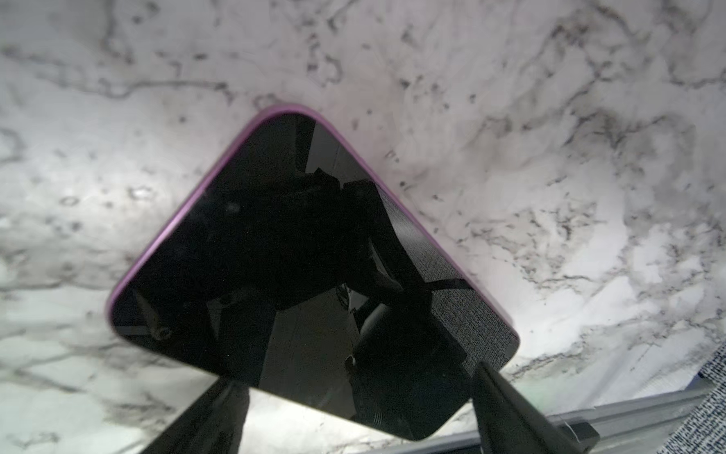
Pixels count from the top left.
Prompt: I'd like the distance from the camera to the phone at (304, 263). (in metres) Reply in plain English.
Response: 0.082 m from the camera.

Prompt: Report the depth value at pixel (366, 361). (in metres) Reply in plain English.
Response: Depth: 0.106 m.

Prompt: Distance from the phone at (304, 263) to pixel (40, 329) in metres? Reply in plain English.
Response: Approximately 0.068 m.

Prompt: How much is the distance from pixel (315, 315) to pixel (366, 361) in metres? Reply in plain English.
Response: Close to 0.031 m.

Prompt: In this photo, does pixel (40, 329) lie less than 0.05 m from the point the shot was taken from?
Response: no

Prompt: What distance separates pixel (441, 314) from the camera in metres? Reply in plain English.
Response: The depth is 0.110 m.

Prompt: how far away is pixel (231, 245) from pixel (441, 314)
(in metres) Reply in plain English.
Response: It comes to 0.081 m.

